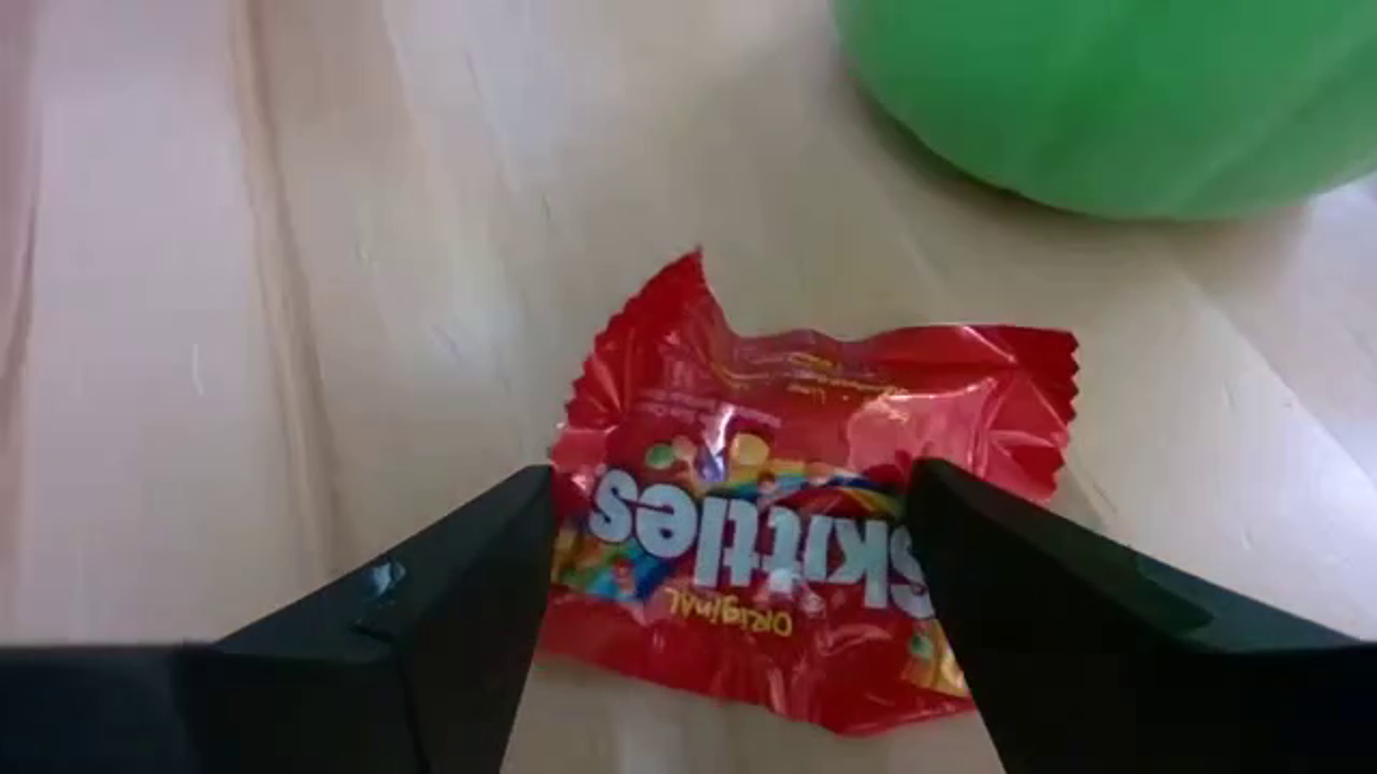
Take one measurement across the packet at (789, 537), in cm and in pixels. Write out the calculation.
Physical span ≈ 5.5 cm
Endpoints: (753, 702), (832, 341)
Span in the image = √((832 − 753)² + (702 − 341)²) = 370 px
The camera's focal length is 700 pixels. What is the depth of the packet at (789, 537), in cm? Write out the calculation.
Distance = focal length × physical span ÷ span in the image = 700 × 5.5 ÷ 370 = 10.4 cm
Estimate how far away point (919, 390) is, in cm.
10.6
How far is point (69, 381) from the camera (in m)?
0.137
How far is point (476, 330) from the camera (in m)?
0.138
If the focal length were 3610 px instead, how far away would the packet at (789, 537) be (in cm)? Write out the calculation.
Distance = focal length × physical span ÷ span in the image = 3610 × 5.5 ÷ 370 = 53.7 cm
